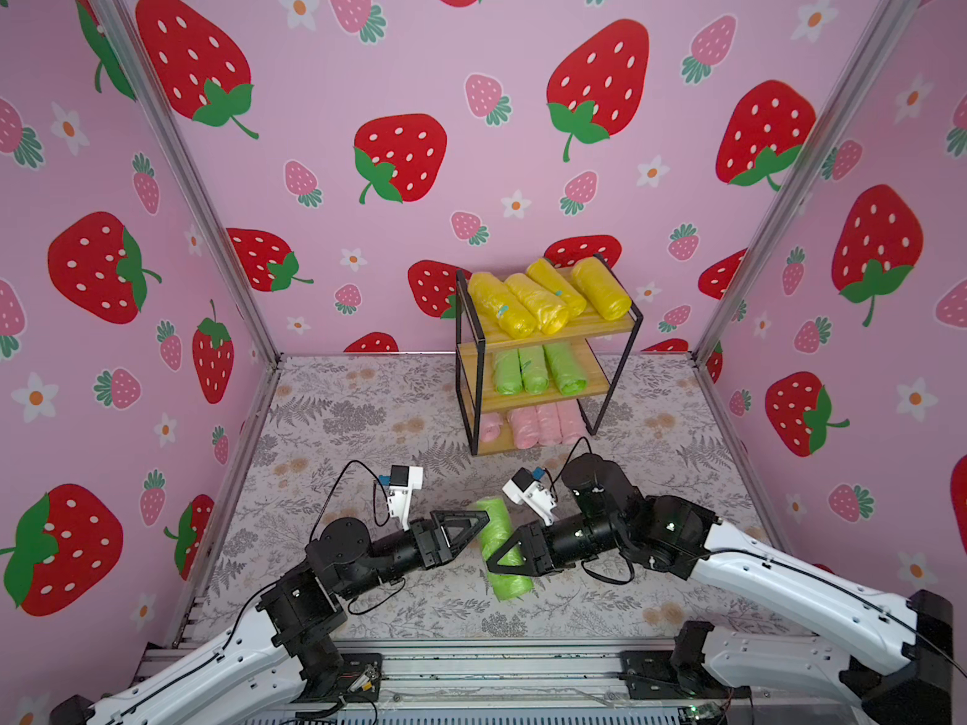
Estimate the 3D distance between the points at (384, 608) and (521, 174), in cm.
88.0
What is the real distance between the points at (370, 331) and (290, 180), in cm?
41.9
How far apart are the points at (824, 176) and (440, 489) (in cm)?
97.2
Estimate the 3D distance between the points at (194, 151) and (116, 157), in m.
0.137
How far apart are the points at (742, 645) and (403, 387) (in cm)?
85.4
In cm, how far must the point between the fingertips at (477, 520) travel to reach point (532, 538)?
8.6
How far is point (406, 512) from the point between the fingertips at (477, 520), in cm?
10.6
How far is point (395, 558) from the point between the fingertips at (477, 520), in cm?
13.0
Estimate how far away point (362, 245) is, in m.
1.025
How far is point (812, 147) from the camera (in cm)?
84.3
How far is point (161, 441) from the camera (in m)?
0.820
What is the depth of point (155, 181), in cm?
80.7
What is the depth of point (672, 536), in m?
0.500
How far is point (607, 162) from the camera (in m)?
0.889
